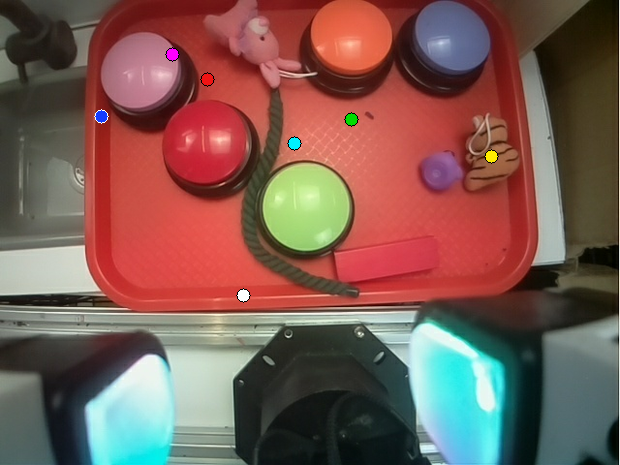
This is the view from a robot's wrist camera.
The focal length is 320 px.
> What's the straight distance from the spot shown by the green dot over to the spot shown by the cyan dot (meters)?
0.058m or so.
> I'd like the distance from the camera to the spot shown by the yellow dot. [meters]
Its depth is about 0.263m.
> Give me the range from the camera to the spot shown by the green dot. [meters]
About 0.293m from the camera.
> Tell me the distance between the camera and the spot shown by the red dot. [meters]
Looks like 0.293m.
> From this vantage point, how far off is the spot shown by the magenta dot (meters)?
Depth: 0.261m.
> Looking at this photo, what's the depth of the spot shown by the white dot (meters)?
It's 0.279m away.
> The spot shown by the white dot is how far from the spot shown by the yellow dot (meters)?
Close to 0.244m.
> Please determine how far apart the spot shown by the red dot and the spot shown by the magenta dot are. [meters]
Approximately 0.039m.
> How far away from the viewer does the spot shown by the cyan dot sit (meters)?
0.291m, roughly.
